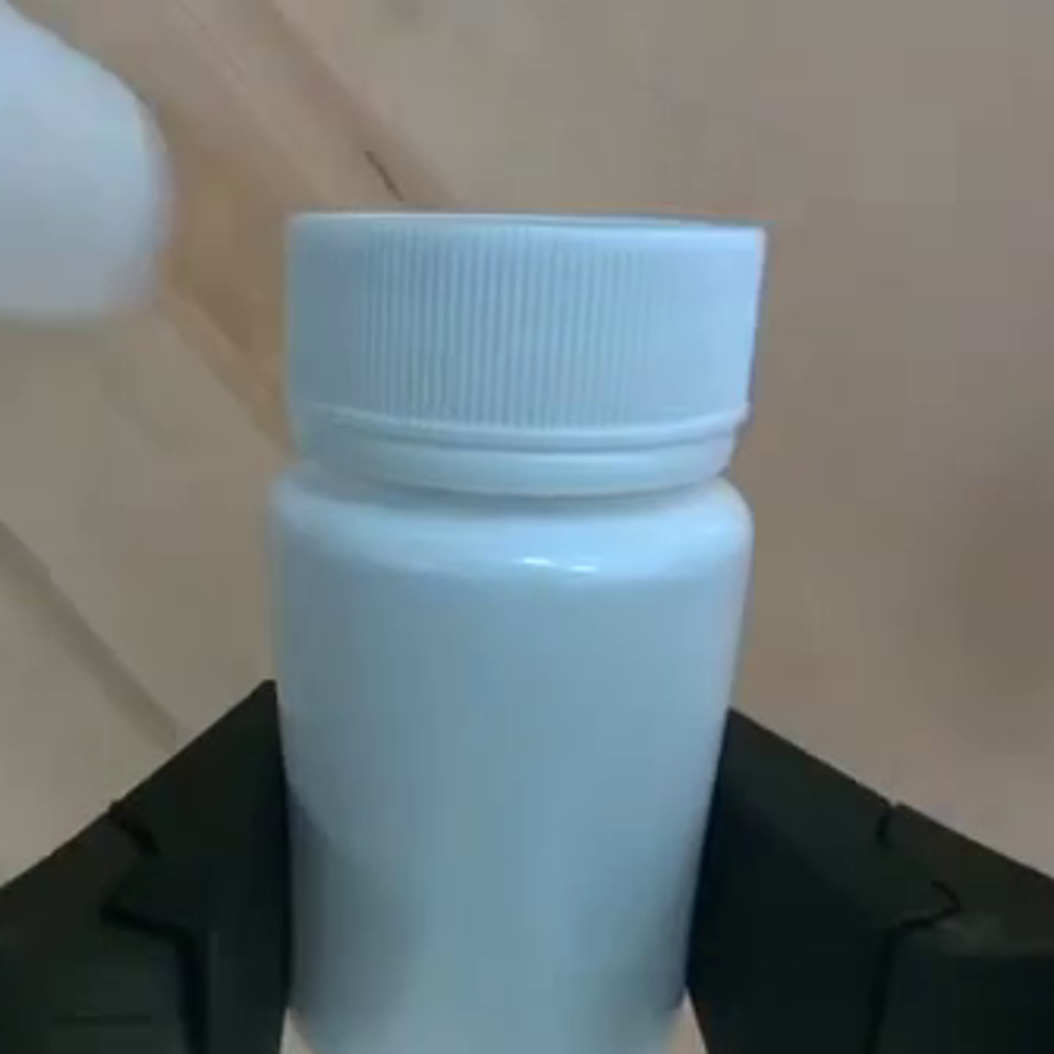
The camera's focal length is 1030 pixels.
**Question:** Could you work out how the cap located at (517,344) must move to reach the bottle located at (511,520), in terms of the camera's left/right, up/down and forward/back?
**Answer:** Left 0.0 centimetres, down 1.1 centimetres and forward 0.3 centimetres.

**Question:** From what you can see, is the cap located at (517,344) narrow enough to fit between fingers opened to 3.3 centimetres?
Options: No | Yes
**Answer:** Yes

